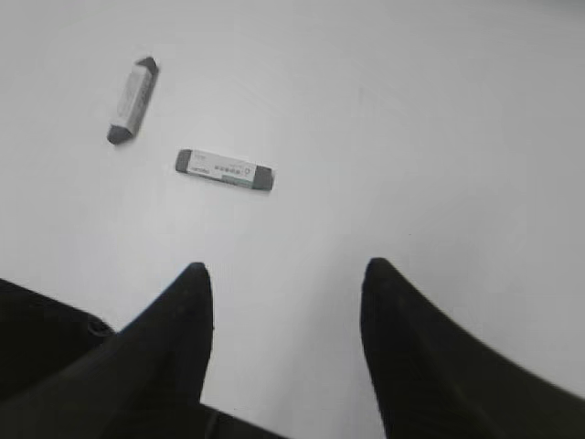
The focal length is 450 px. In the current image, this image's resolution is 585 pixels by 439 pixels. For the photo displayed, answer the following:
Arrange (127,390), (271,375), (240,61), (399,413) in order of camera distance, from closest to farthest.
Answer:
(127,390) → (399,413) → (271,375) → (240,61)

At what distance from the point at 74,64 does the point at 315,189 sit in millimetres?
183

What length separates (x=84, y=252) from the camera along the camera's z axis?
27.9 centimetres

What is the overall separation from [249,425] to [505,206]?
21.3cm

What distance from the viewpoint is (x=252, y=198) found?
291mm

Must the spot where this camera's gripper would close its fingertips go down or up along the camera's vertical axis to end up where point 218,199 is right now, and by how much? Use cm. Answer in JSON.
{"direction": "up", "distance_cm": 2.7}

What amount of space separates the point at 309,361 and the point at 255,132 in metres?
0.150

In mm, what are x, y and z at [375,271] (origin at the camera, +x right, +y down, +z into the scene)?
(20, 17, 110)

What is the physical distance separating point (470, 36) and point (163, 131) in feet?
0.737

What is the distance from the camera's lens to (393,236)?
0.953 ft

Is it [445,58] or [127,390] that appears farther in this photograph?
[445,58]

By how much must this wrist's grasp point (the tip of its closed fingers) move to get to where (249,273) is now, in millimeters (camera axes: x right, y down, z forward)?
(-27, 19, 160)

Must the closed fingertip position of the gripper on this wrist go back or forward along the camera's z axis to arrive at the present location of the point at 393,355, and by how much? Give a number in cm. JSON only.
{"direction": "back", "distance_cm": 2.6}

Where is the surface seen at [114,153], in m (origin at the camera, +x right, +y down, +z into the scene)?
(-0.117, -0.032, 0.292)

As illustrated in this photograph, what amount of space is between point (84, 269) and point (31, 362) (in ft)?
0.199

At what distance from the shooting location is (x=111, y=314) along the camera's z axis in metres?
0.273

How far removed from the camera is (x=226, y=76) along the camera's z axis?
1.007ft

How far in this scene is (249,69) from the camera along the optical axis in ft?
1.013

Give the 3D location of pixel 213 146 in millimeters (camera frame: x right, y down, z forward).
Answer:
(-54, -37, 296)

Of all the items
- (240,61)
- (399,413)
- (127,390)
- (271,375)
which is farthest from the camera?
(240,61)

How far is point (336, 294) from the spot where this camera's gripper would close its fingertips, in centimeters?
16.6

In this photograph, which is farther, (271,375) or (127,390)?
(271,375)

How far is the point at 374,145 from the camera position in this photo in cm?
30.2

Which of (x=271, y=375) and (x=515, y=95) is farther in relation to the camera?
(x=515, y=95)

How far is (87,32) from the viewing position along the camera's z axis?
12.18 inches

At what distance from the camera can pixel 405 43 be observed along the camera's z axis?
1.044ft

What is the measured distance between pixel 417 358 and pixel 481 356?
1.1 centimetres
